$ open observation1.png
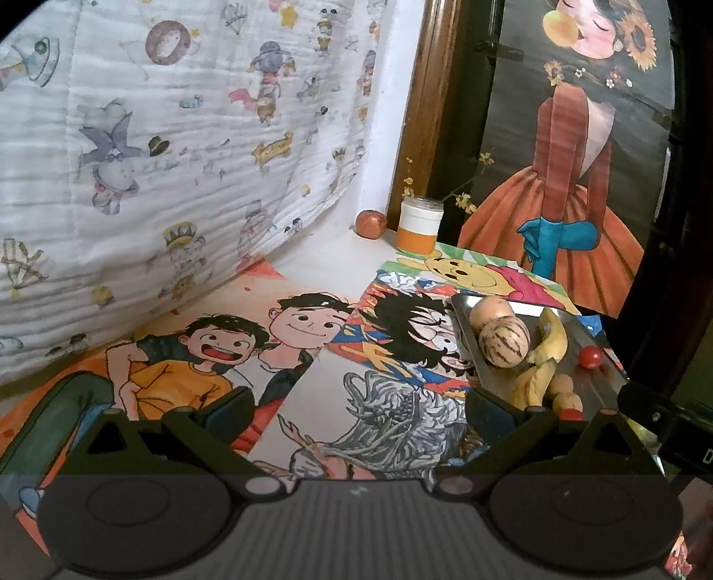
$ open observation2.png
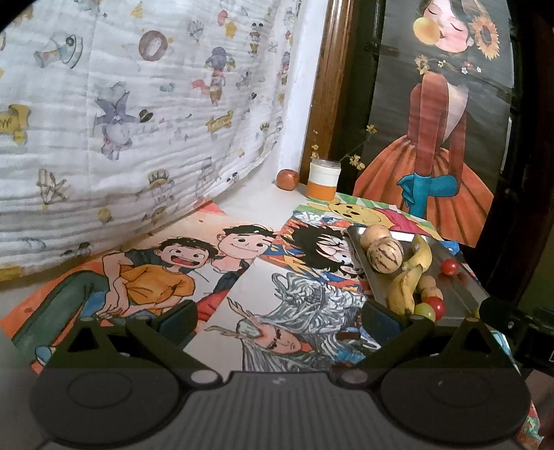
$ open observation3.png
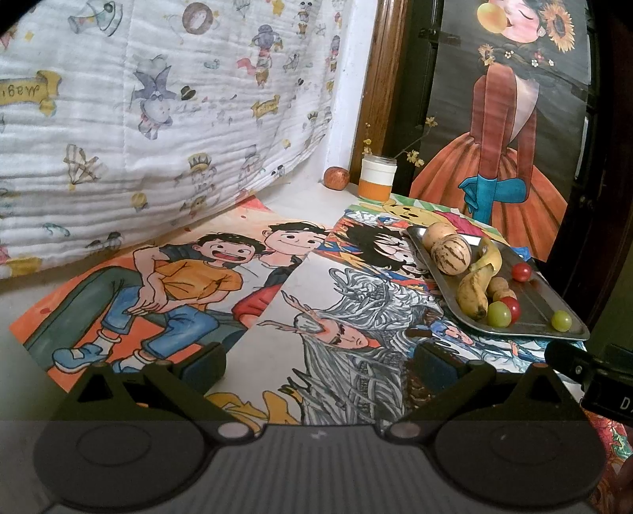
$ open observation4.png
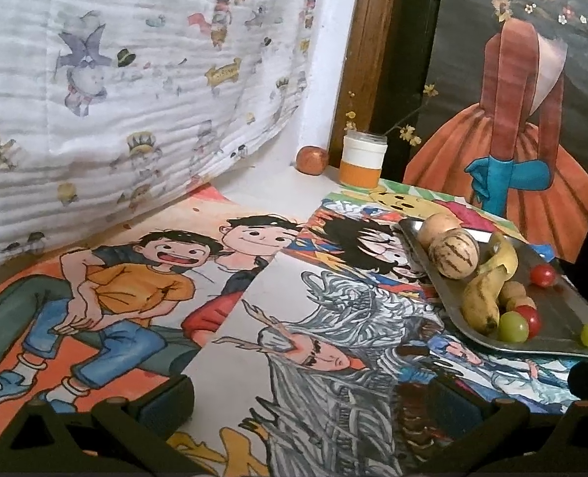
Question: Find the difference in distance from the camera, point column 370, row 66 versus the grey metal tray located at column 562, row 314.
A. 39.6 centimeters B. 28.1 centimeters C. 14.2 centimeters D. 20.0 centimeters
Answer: A.

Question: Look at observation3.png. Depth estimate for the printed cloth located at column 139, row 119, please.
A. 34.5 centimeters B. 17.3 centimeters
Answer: B.

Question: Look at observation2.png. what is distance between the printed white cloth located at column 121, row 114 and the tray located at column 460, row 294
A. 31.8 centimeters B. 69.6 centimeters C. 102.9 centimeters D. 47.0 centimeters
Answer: D.

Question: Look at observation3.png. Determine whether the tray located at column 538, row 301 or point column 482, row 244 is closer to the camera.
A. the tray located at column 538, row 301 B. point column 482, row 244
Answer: A.

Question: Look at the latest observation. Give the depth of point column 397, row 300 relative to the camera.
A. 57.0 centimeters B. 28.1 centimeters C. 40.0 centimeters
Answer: B.

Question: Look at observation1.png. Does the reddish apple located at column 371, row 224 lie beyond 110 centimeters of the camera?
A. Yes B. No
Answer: B.

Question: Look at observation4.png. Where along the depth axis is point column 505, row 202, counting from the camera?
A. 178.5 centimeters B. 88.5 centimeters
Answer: B.

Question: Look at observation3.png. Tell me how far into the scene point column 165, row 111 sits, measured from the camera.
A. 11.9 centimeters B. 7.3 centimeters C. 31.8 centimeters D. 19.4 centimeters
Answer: D.

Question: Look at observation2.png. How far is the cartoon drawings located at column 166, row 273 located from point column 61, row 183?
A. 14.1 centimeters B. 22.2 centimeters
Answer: A.

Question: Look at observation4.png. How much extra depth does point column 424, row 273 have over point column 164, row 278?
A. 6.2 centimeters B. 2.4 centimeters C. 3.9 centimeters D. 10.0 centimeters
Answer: D.

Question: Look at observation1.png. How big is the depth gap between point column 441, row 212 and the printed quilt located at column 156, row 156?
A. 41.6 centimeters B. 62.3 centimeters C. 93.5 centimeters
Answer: A.

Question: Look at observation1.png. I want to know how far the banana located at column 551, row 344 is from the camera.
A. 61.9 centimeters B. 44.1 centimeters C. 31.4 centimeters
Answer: C.

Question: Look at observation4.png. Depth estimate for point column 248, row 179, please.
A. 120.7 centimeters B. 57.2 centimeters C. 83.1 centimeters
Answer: B.

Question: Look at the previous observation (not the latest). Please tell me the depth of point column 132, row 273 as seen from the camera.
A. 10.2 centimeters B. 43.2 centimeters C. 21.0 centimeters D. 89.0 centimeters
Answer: C.

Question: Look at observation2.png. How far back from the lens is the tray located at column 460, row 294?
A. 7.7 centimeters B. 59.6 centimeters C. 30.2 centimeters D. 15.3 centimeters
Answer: C.

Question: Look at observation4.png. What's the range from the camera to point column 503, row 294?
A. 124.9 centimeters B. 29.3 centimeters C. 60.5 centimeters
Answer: B.

